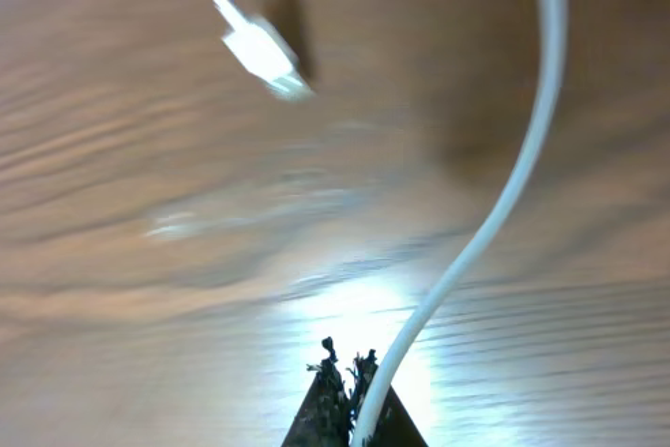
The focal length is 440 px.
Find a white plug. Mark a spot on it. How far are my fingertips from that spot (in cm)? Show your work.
Where the fingertips would meet: pixel (338, 405), depth ≈ 9.5 cm
White plug: pixel (253, 41), depth ≈ 15.0 cm
Ahead = object depth - fingertip depth = 15.0 - 9.5 = 5.5 cm
Right of the fingertips ≈ -2.9 cm
Down from the fingertips ≈ -10.4 cm
Total distance = √(ahead² + right² + down²) = √(5.5² + (-2.9)² + (-10.4)²) = 12.1 cm
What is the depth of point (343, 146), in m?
0.151
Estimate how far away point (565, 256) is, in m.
0.139
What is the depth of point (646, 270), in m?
0.133
